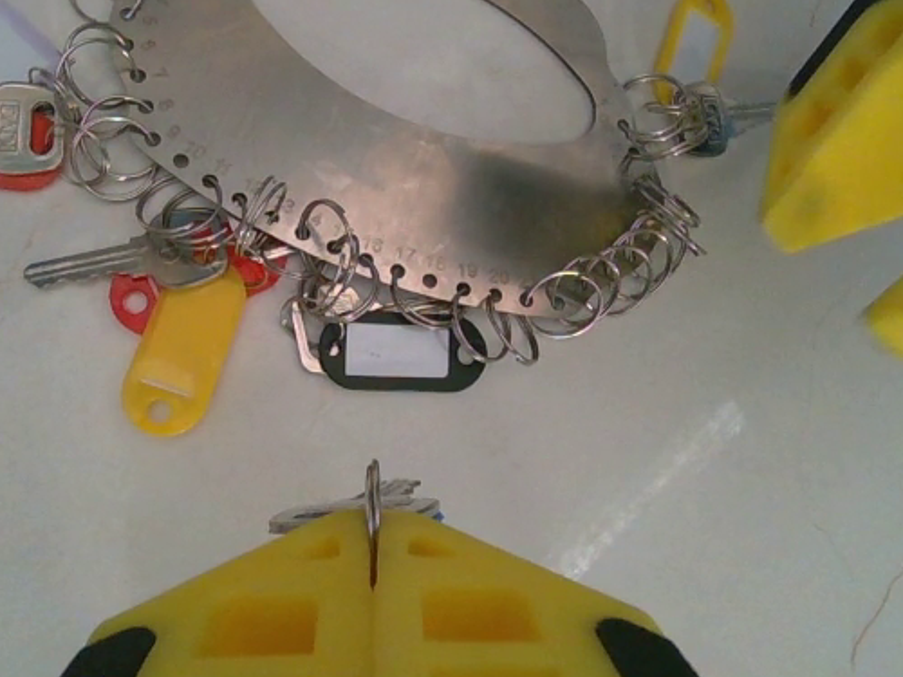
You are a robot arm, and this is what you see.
Is the yellow tag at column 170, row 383 slimmer than 4cm? yep
With respect to the key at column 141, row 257, does the yellow tag appear down or up in the frame? down
